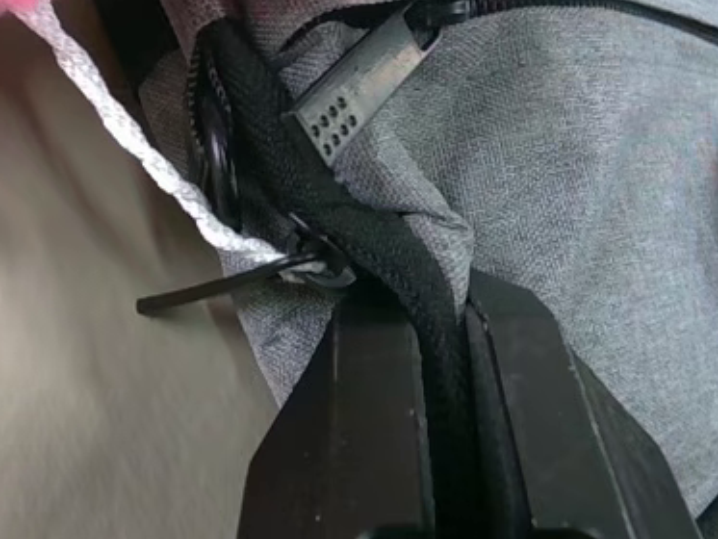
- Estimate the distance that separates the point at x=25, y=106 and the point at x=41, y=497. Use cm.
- Around 6 centimetres
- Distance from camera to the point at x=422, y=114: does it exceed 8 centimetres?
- Yes
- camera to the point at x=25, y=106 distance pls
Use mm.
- Around 110 millimetres
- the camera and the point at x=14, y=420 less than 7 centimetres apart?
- No
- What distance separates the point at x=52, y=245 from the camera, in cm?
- Around 11 centimetres
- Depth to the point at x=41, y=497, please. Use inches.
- Around 4 inches
